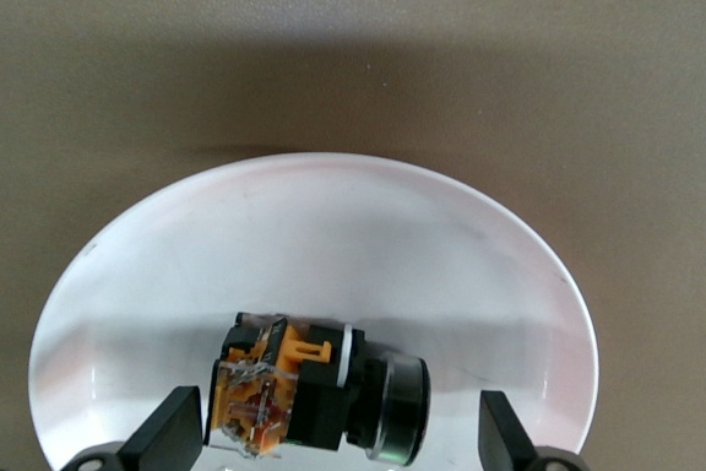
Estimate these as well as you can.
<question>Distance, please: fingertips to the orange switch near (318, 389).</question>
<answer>approx. 28 millimetres</answer>
